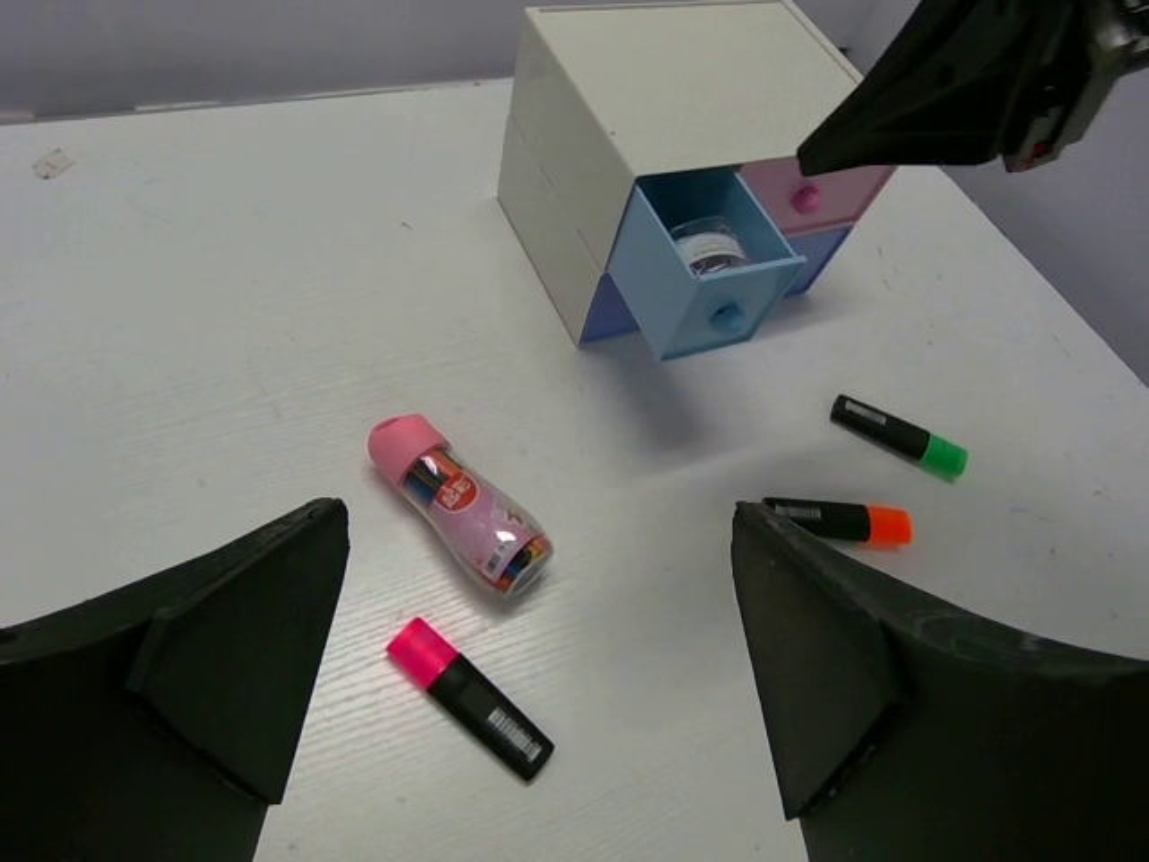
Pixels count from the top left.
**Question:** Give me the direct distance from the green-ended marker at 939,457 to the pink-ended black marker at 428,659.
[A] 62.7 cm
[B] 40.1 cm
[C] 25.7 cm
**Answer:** B

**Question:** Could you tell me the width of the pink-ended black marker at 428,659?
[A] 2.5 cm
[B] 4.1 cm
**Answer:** A

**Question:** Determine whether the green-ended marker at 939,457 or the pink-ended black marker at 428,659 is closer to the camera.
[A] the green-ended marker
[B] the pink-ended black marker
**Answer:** B

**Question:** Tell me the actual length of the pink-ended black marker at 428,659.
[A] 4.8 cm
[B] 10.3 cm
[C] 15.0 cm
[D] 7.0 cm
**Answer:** B

